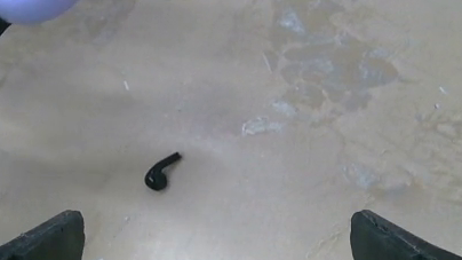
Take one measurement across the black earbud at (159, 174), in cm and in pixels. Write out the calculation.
Real span ≈ 2.6 cm
Edge pixels: (152, 188), (169, 155)
Apparent span = √((169 - 152)² + (188 - 155)²) = 37 px
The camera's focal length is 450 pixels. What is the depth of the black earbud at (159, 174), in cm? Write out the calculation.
Depth = focal length · real span / apparent span = 450 · 2.6 / 37 = 31.6 cm
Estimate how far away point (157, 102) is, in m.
0.351
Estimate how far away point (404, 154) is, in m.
0.296
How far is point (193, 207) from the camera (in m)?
0.318
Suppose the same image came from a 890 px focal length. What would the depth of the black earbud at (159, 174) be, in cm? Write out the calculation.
Depth = focal length · real span / apparent span = 890 · 2.6 / 37 = 62.5 cm
